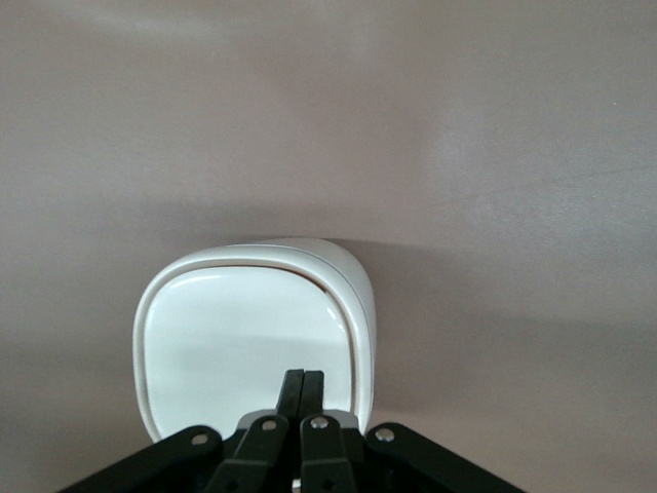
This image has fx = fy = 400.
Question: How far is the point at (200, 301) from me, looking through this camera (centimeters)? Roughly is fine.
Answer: Close to 21 centimeters.

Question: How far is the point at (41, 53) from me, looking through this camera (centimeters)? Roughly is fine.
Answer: Roughly 36 centimeters from the viewpoint.

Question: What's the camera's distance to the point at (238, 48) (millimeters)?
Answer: I'd estimate 335 millimeters.

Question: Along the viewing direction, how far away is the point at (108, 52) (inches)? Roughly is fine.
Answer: Close to 14 inches.

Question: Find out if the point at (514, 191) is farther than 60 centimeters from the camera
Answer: no

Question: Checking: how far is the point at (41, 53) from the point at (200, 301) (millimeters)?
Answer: ~327 millimeters

